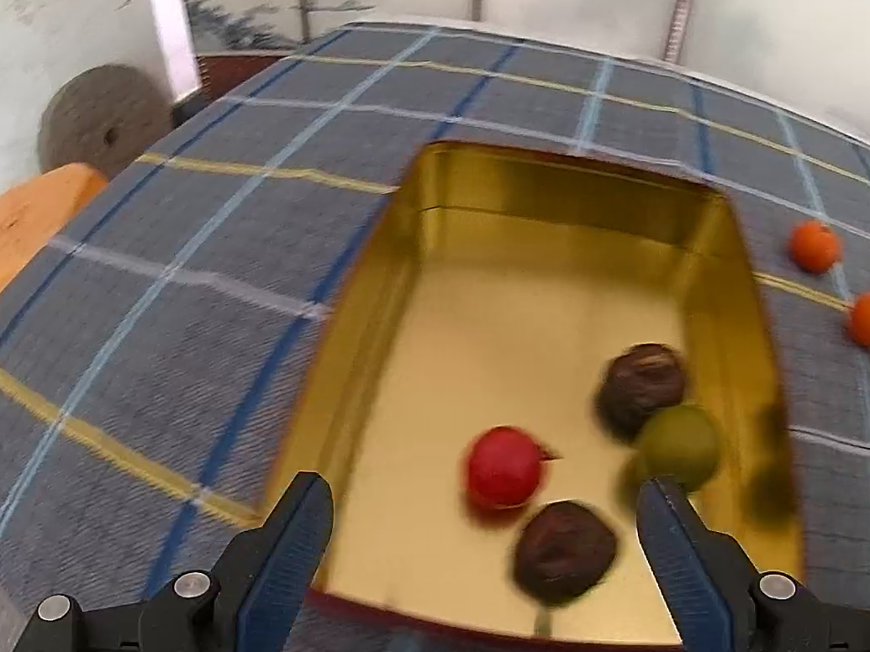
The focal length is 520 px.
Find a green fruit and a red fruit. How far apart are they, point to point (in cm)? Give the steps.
Green fruit: pixel (680, 445), depth ≈ 18.0 cm
Red fruit: pixel (503, 466), depth ≈ 17.8 cm
Offset across the image ≈ 6.6 cm
Depth offset = 18.0 - 17.8 = 0.2 cm
Straight-line distance = √(offset across the image² + depth offset²) = √(6.6² + 0.2²) = 6.6 cm
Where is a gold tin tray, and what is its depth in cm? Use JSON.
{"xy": [565, 196], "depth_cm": 28.4}
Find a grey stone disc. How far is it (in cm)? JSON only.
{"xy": [102, 112], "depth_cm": 106.6}
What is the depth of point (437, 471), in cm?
20.2
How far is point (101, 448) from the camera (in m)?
0.193
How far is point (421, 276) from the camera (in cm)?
26.8
